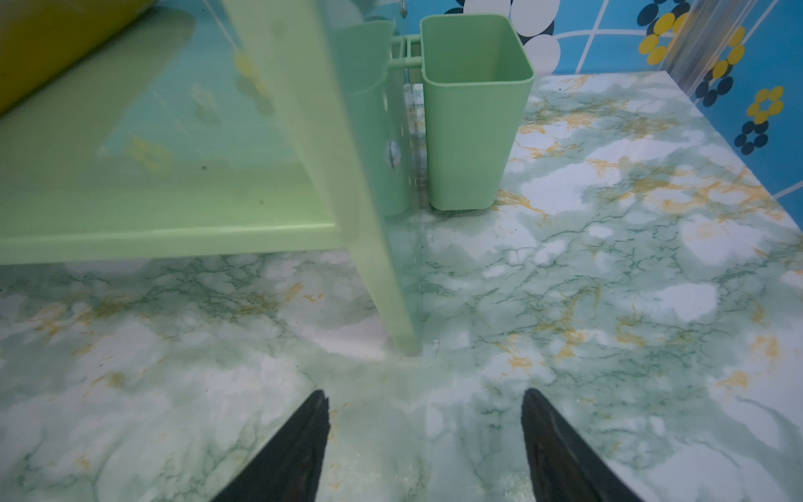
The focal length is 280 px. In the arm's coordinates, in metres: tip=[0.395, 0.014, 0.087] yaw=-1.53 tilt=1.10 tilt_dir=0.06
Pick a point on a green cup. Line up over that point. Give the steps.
Green cup: pixel (469, 116)
Where the gripper would land: (426, 427)
Gap right in the picture ≈ 0.028 m
Gap up in the picture ≈ 0.134 m
Picture right, in the arm's axes = (cos(yaw), sin(yaw)) = (cos(-1.53), sin(-1.53)) = (0.041, -0.999)
Picture up, in the arm's axes = (-sin(yaw), cos(yaw)) = (0.999, 0.041)
Move = gap right × picture right + gap up × picture up = 0.028 × (0.041, -0.999) + 0.134 × (0.999, 0.041) = (0.135, -0.022) m
New position = tip + move = (0.395, 0.014) + (0.135, -0.022) = (0.530, -0.008) m
Distance to move = √(0.135² + (-0.022)²) = 0.137 m
Already lined up (within 0.02 m)? 0.137 ≥ 0.02, so no
